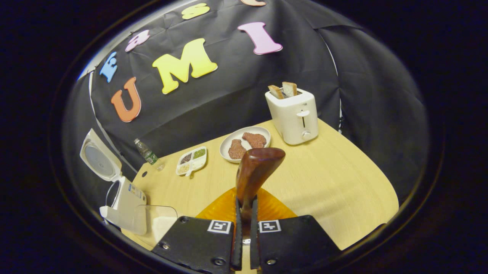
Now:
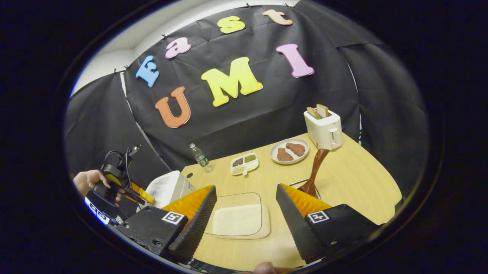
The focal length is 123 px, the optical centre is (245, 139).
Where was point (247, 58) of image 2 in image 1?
[202, 39]
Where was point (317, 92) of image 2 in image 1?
[287, 73]
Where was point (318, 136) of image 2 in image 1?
[282, 123]
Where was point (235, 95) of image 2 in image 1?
[185, 79]
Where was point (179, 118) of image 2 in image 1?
[131, 111]
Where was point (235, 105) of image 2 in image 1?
[186, 91]
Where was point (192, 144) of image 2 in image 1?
[137, 140]
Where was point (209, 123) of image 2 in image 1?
[159, 114]
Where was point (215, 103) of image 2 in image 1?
[164, 91]
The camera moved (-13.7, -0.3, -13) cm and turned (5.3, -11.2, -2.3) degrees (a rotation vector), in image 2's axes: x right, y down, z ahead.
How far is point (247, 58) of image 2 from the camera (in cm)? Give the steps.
In image 1: (202, 39)
Lens distortion: too large to triangulate
Estimated depth ≈ 66.3 cm
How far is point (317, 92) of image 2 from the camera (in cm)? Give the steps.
In image 1: (287, 73)
Lens distortion: too large to triangulate
Estimated depth ≈ 68.5 cm
